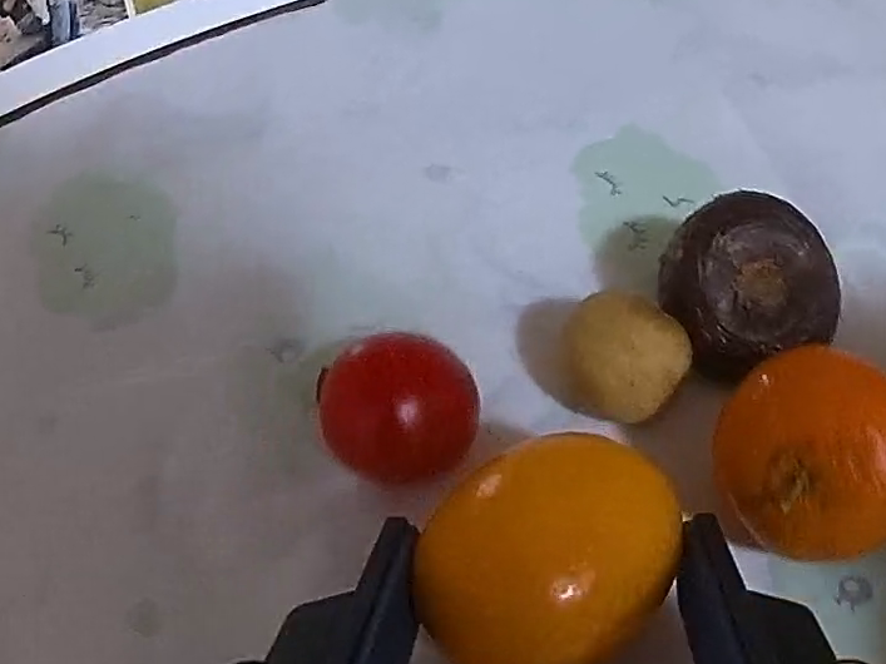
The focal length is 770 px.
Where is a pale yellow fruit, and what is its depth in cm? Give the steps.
Pixel: (628, 356)
Edge pixels: (559, 330), (682, 387)
Apparent span = sqrt((682 - 559)^2 + (387 - 330)^2) = 136 px
True span ≈ 2.7 cm
Depth = focal length * true span / apparent span = 770 * 2.7 / 136 = 15.3 cm
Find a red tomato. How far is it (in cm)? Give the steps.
Pixel: (399, 406)
Edge pixels: (317, 409), (479, 409)
Apparent span = 479 - 317 = 162 px
True span ≈ 3.0 cm
Depth = focal length * true span / apparent span = 770 * 3.0 / 162 = 14.3 cm
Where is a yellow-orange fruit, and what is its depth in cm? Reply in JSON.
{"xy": [547, 560], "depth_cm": 10.3}
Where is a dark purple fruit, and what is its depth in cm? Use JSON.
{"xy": [750, 285], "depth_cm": 15.8}
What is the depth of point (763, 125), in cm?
23.6
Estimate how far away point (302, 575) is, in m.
0.133
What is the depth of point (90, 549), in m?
0.132
